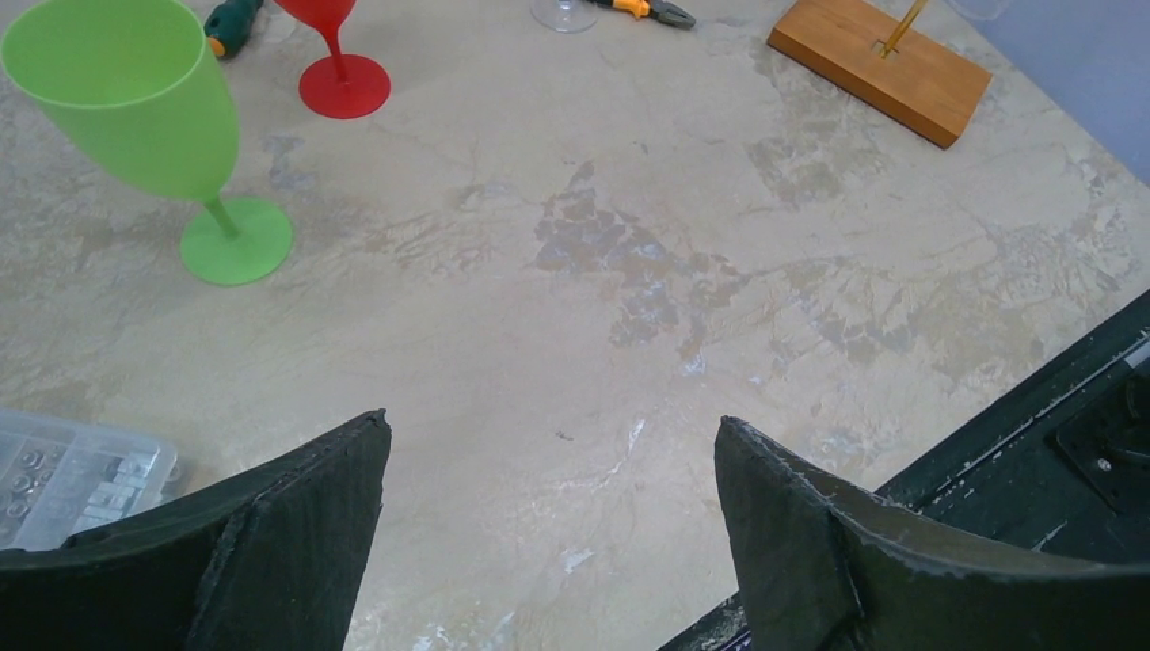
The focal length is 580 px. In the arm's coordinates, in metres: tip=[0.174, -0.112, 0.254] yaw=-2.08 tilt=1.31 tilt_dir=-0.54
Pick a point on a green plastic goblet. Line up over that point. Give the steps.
Green plastic goblet: pixel (109, 60)
Going straight down, the gripper lands at: (518, 543)
Gap right in the image ≈ -0.234 m
Gap up in the image ≈ 0.222 m
Image right, in the arm's axes = (cos(yaw), sin(yaw)) = (cos(-2.08), sin(-2.08)) = (-0.487, -0.873)
Image up, in the arm's axes = (-sin(yaw), cos(yaw)) = (0.873, -0.487)
Move = gap right × image right + gap up × image up = -0.234 × (-0.487, -0.873) + 0.222 × (0.873, -0.487) = (0.308, 0.096) m
Goal = tip + move = (0.174, -0.112) + (0.308, 0.096) = (0.482, -0.016) m
Distance to move = √(0.308² + 0.096²) = 0.323 m
Lined up before the move (within 0.02 m)? 0.323 ≥ 0.02, so no
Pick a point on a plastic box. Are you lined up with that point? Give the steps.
Plastic box: pixel (86, 474)
Going straight down, the gripper lands at: (518, 543)
Gap right in the image ≈ -0.236 m
Gap up in the image ≈ 0.026 m
Image right, in the arm's axes = (cos(yaw), sin(yaw)) = (cos(-2.08), sin(-2.08)) = (-0.487, -0.873)
Image up, in the arm's axes = (-sin(yaw), cos(yaw)) = (0.873, -0.487)
Move = gap right × image right + gap up × image up = -0.236 × (-0.487, -0.873) + 0.026 × (0.873, -0.487) = (0.138, 0.193) m
Goal = tip + move = (0.174, -0.112) + (0.138, 0.193) = (0.312, 0.081) m
Distance to move = √(0.138² + 0.193²) = 0.237 m
Lined up (within 0.02 m)? 0.237 ≥ 0.02, so no
